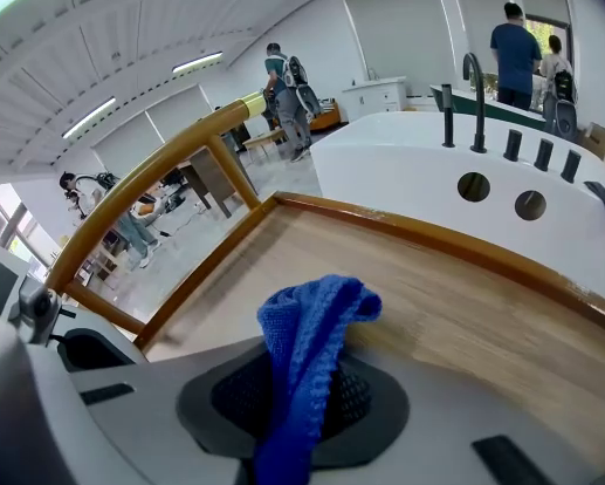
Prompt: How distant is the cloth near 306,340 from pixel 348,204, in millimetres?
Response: 129 millimetres

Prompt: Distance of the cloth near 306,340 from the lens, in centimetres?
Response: 7.2 centimetres

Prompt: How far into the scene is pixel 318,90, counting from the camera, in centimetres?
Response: 318.5 centimetres

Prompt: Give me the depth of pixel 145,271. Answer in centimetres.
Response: 182.8 centimetres

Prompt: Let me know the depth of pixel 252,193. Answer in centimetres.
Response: 23.1 centimetres

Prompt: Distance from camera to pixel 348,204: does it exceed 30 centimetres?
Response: No

